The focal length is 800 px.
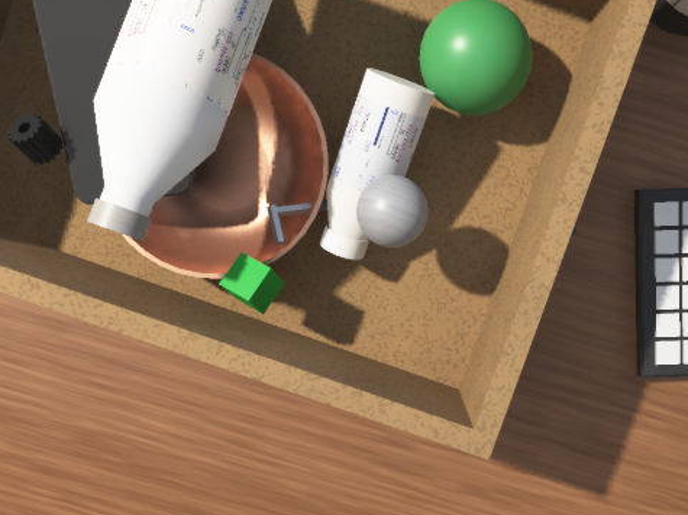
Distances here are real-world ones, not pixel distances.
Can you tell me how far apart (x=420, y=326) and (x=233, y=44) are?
0.757ft

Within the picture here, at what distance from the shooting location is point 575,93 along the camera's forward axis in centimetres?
49.8

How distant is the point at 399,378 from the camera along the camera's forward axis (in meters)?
0.518

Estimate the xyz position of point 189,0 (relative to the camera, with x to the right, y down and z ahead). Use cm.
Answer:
(-7.7, -12.9, 41.5)

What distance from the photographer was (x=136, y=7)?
0.425 m

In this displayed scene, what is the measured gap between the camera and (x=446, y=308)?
0.553 meters

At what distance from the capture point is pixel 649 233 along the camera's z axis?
53.1 cm

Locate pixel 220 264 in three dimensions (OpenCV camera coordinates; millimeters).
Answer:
(-80, 5, 535)

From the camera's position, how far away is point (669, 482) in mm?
548

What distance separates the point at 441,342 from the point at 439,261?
0.186ft

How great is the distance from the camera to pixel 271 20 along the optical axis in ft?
1.824

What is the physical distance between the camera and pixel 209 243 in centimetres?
55.0

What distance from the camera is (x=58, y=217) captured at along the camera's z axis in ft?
1.869

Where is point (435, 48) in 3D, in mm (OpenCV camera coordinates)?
(56, -127, 490)
